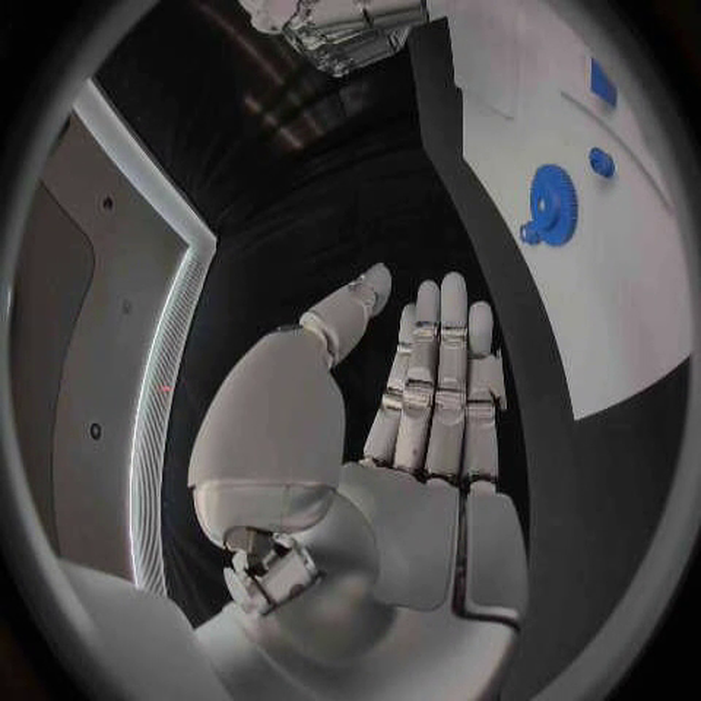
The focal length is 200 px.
<question>Answer this for the image: pixel (525, 400) closer to the camera than pixel (335, 228)?
(1) No (2) Yes</question>
<answer>(2) Yes</answer>
<question>Answer this for the image: pixel (230, 281) closer to the camera than pixel (281, 275)?
(1) Yes (2) No</question>
<answer>(2) No</answer>
<question>Answer this for the image: pixel (511, 281) closer to the camera than pixel (253, 190)?
(1) No (2) Yes</question>
<answer>(2) Yes</answer>
<question>depth from camera for pixel (212, 297)
(1) 363.5 cm (2) 196.4 cm (3) 106.1 cm</question>
<answer>(3) 106.1 cm</answer>
<question>Estimate how far pixel (212, 297) lies from pixel (281, 275) in the physical scene.
(1) 17.4 cm (2) 32.0 cm (3) 59.1 cm</question>
<answer>(3) 59.1 cm</answer>
<question>How far from pixel (525, 400) is pixel (335, 228)?
(1) 84.6 cm (2) 38.6 cm</question>
<answer>(1) 84.6 cm</answer>
